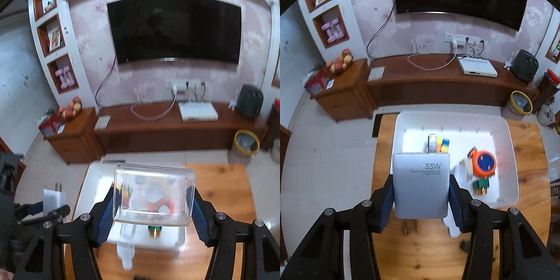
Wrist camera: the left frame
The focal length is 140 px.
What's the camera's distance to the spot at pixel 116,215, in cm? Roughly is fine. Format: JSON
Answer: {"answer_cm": 9}
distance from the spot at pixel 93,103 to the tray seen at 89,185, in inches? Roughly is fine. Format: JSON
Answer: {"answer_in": 43}
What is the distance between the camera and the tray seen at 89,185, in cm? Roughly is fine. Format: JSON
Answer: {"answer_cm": 42}
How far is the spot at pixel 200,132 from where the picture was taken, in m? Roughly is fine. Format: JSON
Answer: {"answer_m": 1.10}
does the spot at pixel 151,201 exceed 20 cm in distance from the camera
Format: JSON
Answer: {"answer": false}
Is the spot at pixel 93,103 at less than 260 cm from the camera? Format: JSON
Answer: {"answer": true}
